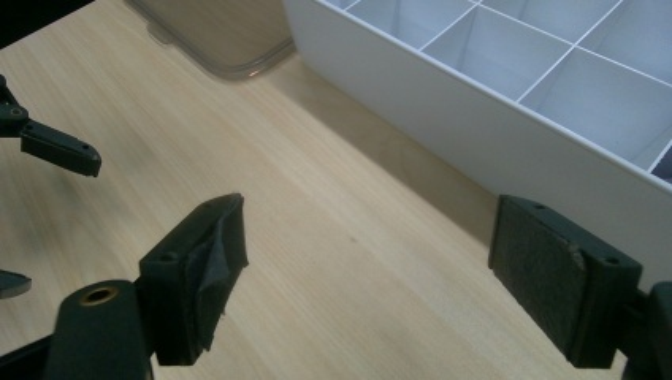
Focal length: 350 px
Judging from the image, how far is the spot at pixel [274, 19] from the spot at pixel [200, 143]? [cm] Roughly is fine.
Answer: Estimated: 14 centimetres.
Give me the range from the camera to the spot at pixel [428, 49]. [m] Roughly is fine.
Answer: 0.20 metres or so.
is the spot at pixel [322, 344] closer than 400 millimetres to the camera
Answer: Yes
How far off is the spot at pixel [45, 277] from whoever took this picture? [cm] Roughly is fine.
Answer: Roughly 21 centimetres.
